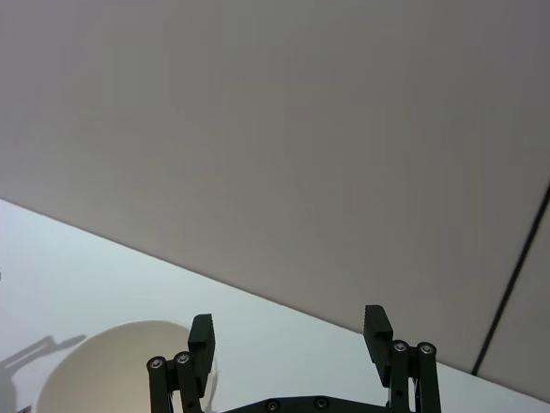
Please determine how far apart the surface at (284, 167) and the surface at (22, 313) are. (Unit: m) about 0.31 m
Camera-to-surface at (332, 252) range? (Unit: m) about 0.34 m
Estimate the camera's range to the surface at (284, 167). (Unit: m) about 0.32 m
